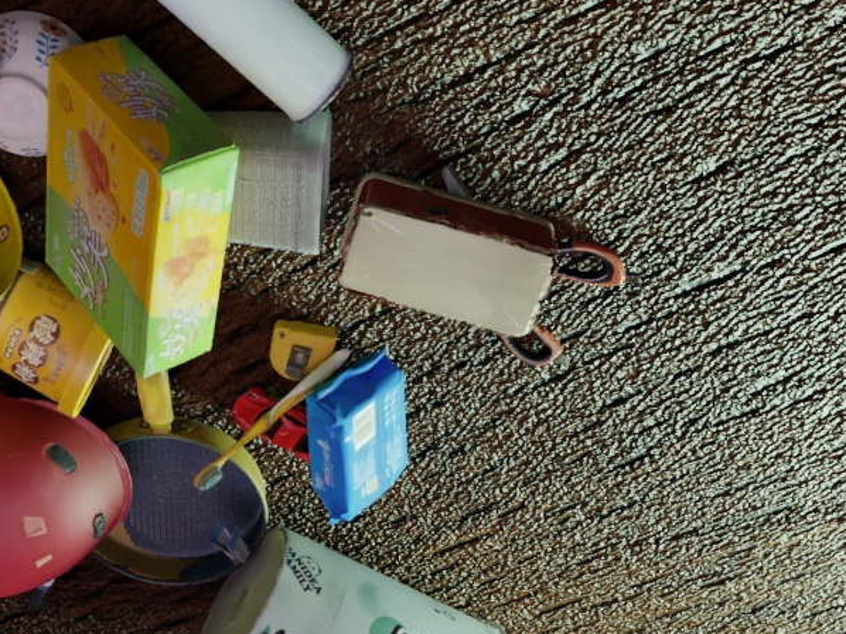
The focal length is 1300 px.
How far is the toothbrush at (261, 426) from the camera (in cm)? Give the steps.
Opposite edges: (197, 488), (346, 349)
Real size parallel to the image plane ≈ 18.3 cm
Size in pixels = √((346 - 197)² + (488 - 349)²) = 204 px
Distance = focal length · real size / size in pixels = 1300 · 18.3 / 204 = 116.6 cm
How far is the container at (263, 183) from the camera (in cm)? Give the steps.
Opposite edges: (269, 111), (269, 248)
Real size parallel to the image plane ≈ 10.9 cm
Size in pixels = 248 - 111 = 137 px
Distance = focal length · real size / size in pixels = 1300 · 10.9 / 137 = 103.4 cm
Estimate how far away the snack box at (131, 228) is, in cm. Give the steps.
Opposite edges: (144, 54), (137, 375)
Real size parallel to the image plane ≈ 24.6 cm
Size in pixels = √((144 - 137)² + (375 - 54)²) = 321 px
Distance = focal length · real size / size in pixels = 1300 · 24.6 / 321 = 99.6 cm
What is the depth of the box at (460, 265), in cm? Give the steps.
Opposite edges: (346, 226), (551, 285)
Real size parallel to the image plane ≈ 17.3 cm
Size in pixels = √((551 - 346)² + (285 - 226)²) = 213 px
Distance = focal length · real size / size in pixels = 1300 · 17.3 / 213 = 105.6 cm
